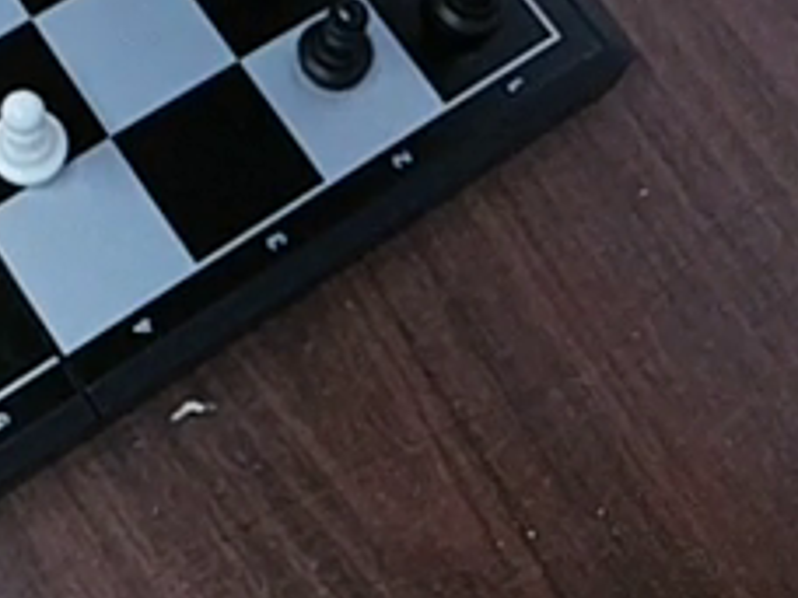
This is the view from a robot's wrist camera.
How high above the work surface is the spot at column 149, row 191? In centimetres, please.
About 1.6 centimeters
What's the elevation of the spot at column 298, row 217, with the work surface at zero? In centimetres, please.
About 1.6 centimeters
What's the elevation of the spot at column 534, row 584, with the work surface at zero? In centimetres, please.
About 0.0 centimeters
